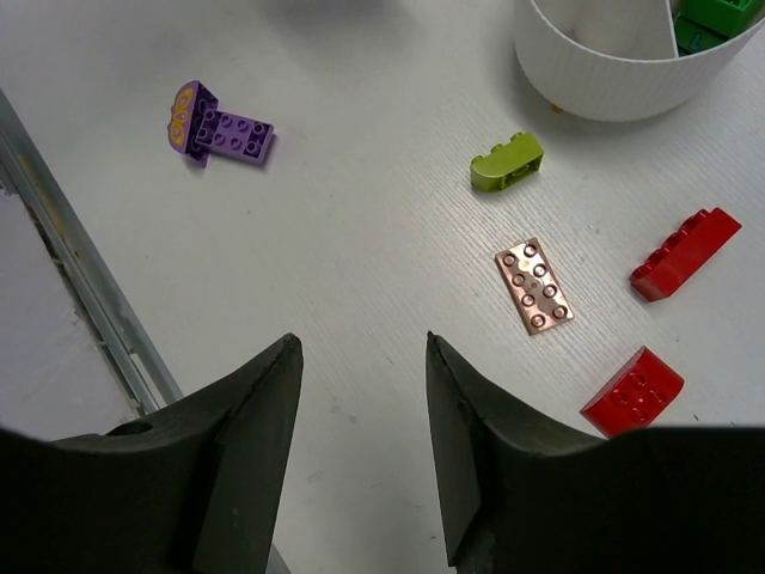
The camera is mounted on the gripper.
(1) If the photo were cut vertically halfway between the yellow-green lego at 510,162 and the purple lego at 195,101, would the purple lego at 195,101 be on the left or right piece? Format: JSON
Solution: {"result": "left"}
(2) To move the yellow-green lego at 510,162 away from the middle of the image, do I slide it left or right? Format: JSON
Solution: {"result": "right"}
